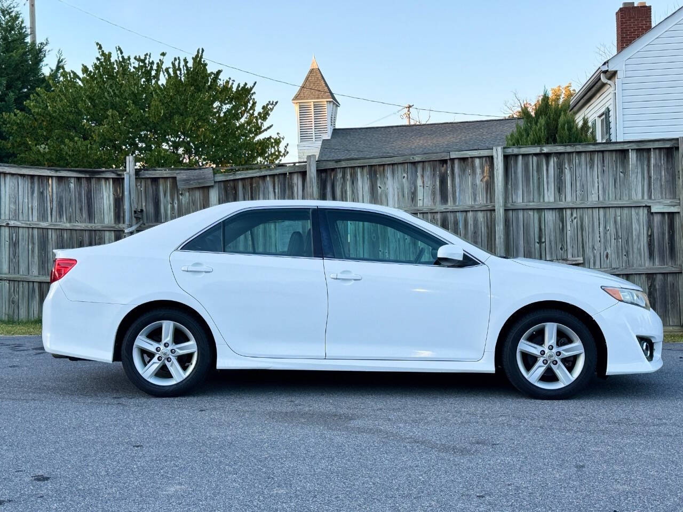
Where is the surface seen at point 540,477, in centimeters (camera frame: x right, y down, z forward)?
(102, 113, 378)

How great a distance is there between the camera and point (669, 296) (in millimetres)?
9008

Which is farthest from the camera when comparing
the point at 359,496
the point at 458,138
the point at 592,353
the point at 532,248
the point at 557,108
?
the point at 458,138

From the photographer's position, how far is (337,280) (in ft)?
18.5

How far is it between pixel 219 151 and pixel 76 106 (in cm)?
510

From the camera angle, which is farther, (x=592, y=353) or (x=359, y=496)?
(x=592, y=353)

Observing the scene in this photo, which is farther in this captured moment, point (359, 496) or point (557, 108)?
point (557, 108)

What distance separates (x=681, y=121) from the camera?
17.2 m

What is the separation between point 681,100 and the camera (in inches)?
681

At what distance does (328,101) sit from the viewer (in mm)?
44250

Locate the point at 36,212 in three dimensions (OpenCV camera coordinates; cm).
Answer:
(-423, -61, 1023)

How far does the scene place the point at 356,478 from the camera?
12.4ft

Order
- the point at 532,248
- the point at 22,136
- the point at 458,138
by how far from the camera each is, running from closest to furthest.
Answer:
the point at 532,248
the point at 22,136
the point at 458,138

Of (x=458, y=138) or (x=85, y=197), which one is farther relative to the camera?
(x=458, y=138)

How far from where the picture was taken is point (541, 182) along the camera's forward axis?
9.20 metres

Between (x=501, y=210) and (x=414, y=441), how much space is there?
16.9 feet

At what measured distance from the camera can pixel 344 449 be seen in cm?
430

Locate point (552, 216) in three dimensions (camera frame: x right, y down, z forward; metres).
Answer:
(2.61, -0.49, 9.13)

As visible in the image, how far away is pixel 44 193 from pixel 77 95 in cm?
1612

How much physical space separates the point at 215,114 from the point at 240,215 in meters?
21.5

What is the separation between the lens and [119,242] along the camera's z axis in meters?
5.93

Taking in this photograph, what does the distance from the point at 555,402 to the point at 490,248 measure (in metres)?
3.92

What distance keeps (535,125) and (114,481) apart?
11888 millimetres
